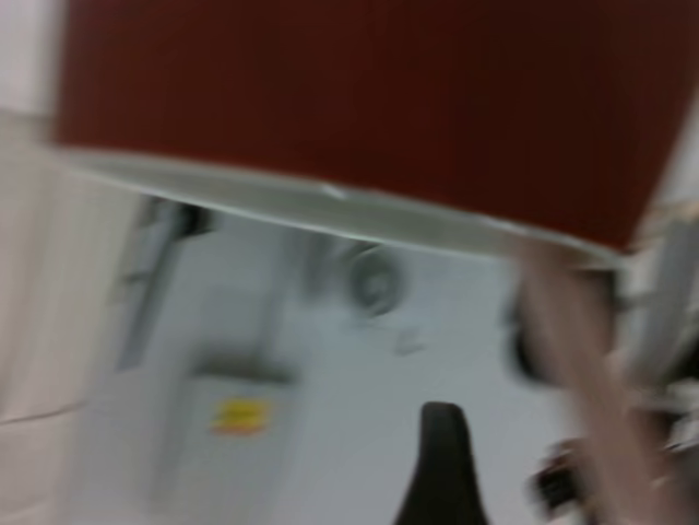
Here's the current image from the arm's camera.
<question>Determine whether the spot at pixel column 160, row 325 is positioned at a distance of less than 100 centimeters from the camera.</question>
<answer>No</answer>
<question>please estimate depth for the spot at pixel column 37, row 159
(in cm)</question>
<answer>64 centimeters</answer>
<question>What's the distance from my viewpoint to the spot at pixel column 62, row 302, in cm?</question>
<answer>70 centimeters</answer>
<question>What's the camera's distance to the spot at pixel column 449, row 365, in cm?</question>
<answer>177 centimeters</answer>
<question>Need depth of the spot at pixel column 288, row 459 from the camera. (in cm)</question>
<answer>181 centimeters</answer>
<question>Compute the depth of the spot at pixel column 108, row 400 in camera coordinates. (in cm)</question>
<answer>173 centimeters</answer>
